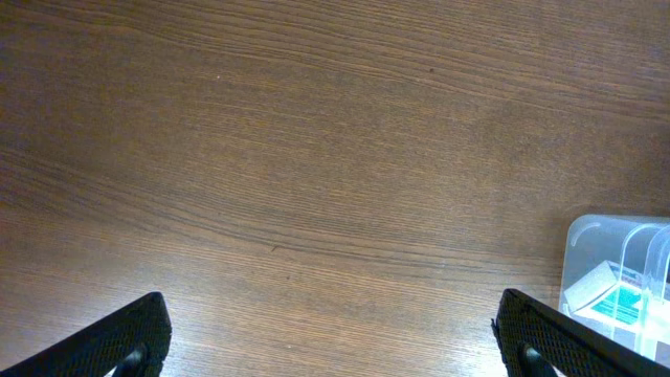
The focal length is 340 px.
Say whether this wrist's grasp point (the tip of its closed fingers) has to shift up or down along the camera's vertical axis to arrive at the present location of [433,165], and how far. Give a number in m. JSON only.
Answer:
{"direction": "up", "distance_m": 0.055}

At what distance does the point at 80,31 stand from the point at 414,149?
313mm

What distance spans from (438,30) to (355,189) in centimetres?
15.4

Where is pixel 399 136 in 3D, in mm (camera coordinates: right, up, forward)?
(55, 47, 300)

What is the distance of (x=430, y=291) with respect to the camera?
31.3 cm

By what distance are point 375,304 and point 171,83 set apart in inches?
10.68

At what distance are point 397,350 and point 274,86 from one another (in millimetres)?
267

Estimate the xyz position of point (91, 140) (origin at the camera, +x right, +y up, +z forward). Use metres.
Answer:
(-0.223, 0.044, 0.305)

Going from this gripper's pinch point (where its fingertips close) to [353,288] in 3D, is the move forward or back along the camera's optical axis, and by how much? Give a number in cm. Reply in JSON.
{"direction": "forward", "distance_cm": 21.8}

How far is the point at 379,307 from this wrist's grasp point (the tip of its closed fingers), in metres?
0.236

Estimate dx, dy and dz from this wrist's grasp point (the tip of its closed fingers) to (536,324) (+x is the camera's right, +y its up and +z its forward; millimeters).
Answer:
(47, 3, -18)

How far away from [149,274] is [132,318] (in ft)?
0.898

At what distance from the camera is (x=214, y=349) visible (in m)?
0.321

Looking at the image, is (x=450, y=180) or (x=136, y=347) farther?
(x=450, y=180)

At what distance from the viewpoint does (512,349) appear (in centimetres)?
8.7

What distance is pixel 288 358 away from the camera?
0.321 m

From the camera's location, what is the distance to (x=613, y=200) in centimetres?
30.3

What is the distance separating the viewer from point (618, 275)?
27.3 centimetres

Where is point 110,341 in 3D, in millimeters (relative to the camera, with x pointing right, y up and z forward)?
(-48, -32, 71)

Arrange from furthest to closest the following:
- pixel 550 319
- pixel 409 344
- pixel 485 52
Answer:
pixel 409 344 > pixel 485 52 > pixel 550 319

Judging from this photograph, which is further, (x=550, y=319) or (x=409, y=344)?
(x=409, y=344)

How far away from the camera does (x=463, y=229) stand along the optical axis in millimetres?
307

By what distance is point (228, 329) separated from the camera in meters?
0.319

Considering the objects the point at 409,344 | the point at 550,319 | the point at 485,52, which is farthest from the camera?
the point at 409,344

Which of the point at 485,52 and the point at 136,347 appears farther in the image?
the point at 485,52

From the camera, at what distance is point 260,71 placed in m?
0.297

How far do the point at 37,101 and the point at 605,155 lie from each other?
512 mm
